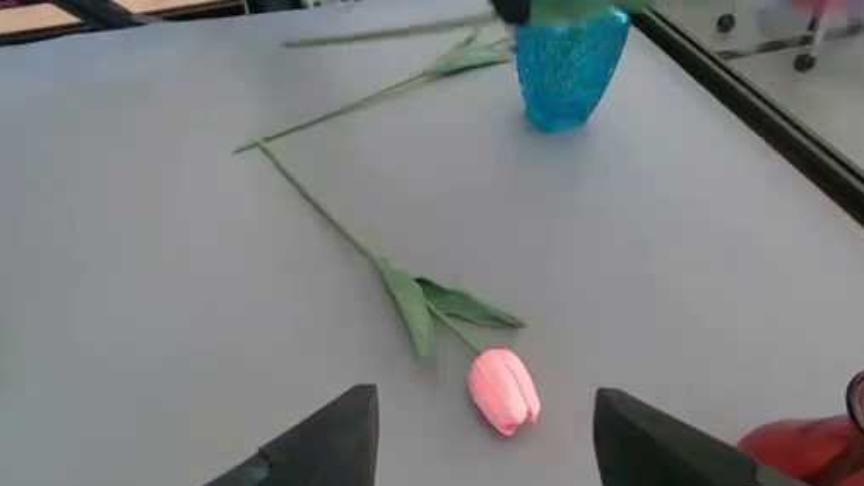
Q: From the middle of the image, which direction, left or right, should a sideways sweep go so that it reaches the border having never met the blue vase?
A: left
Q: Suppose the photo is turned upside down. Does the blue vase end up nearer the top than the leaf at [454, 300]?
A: no
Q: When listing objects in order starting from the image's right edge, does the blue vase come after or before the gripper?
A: before
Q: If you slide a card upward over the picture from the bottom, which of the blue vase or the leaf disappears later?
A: the blue vase
